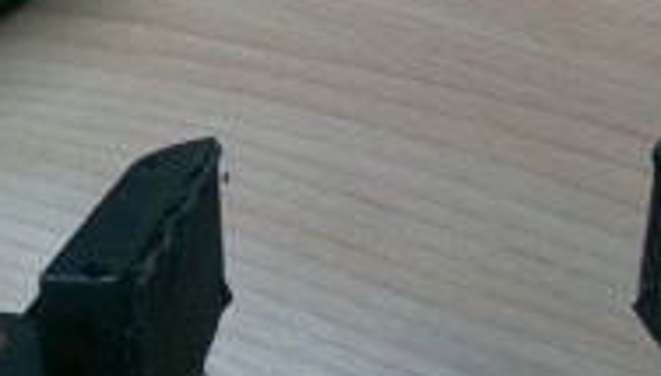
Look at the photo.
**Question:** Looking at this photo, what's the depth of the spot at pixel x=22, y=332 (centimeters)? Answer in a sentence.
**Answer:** The spot at pixel x=22, y=332 appears at a camera distance of 6.9 centimetres.

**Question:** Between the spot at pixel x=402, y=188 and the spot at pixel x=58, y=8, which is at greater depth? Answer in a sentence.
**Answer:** Of the pair the spot at pixel x=402, y=188 and the spot at pixel x=58, y=8, the one farther out is the spot at pixel x=58, y=8.

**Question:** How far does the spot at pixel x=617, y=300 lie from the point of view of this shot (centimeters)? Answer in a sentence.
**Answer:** Measured from the camera, the spot at pixel x=617, y=300 is 14.4 centimetres away.

